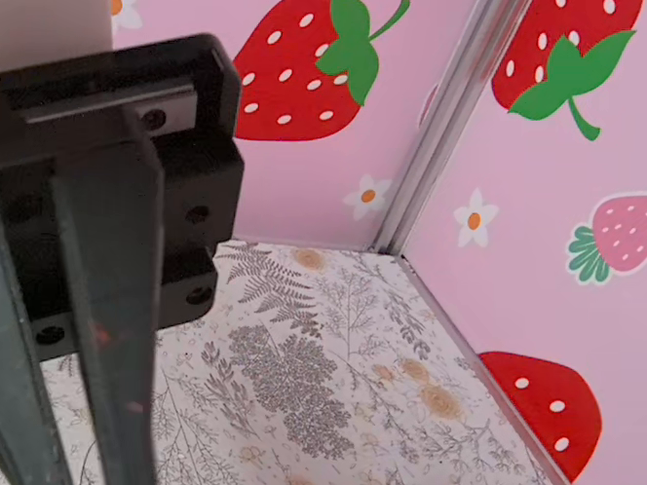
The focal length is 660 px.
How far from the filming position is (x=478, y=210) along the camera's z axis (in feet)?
2.668

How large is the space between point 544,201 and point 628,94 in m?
0.112

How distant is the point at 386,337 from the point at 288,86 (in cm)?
28.0

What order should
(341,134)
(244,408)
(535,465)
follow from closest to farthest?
(244,408) → (535,465) → (341,134)

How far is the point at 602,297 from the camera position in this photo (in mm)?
673

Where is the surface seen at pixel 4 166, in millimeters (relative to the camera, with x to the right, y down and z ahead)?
(-59, -14, 112)

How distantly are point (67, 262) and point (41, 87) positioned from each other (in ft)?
0.130

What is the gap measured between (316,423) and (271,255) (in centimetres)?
23.9

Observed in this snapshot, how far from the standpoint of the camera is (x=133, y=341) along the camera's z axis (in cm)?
11.0

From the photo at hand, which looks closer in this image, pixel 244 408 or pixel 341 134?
pixel 244 408

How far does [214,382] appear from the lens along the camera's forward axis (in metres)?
0.567

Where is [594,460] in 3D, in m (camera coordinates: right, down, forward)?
(0.226, 0.182, 0.657)

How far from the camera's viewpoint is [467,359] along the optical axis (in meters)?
0.742

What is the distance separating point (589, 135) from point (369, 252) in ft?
0.842

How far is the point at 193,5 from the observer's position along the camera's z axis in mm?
678

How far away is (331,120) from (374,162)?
86 millimetres

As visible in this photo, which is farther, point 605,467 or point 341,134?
point 341,134

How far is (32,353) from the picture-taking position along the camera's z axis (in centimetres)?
10.3

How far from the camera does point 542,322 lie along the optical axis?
72.3cm

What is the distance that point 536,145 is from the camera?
75.7 centimetres

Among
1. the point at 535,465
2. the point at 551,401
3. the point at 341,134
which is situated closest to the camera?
the point at 535,465

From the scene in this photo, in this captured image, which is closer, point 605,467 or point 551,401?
point 605,467

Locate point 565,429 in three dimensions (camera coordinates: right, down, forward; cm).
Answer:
(21.2, 16.6, 68.7)
